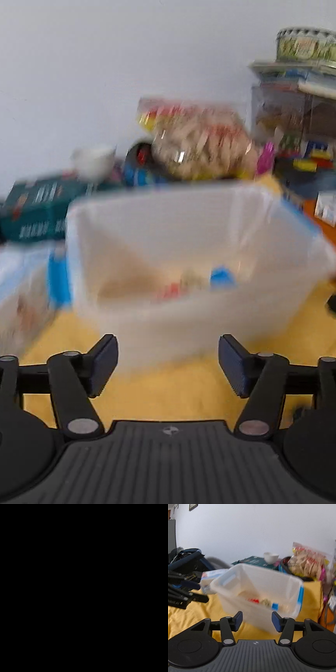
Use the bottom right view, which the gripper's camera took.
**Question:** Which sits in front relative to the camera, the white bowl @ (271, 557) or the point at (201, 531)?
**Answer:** It's the white bowl @ (271, 557).

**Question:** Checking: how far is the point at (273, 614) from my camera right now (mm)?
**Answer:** Somewhere near 125 millimetres.

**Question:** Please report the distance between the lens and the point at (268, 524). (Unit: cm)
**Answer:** Maybe 59.0 centimetres.

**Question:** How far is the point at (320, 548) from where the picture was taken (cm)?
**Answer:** It's roughly 47.3 centimetres from the lens.

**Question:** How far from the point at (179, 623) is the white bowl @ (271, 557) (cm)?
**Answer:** About 60.0 centimetres apart.

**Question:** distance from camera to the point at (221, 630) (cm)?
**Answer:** About 7.1 centimetres.

